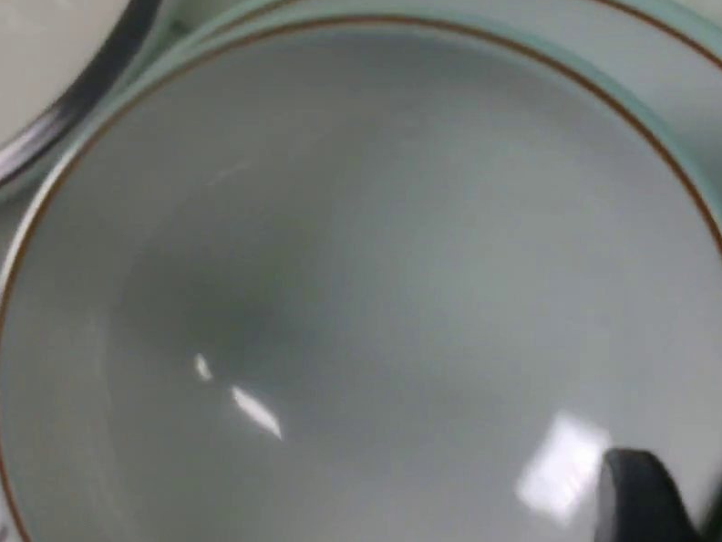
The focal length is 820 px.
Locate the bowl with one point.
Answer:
(361, 317)

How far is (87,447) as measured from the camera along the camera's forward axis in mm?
184

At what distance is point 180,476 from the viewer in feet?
0.61

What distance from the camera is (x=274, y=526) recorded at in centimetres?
18.1

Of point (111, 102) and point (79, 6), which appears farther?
point (79, 6)

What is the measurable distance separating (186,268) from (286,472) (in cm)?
5.0

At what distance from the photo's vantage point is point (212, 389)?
0.19m

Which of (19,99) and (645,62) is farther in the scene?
(19,99)

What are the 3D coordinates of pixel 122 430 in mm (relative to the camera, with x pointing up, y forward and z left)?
(-35, 187, 52)

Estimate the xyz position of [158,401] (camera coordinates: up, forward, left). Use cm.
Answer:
(-2.9, 18.8, 4.4)

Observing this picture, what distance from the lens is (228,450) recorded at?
18.6cm

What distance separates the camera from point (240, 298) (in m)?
0.19

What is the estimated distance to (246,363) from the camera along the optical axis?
0.617 ft

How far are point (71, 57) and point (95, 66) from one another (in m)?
0.01

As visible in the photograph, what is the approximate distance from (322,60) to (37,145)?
68 millimetres

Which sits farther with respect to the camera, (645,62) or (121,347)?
(121,347)

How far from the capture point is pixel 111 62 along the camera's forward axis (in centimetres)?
18.2

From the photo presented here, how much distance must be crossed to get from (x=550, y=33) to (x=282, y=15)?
2.05 inches
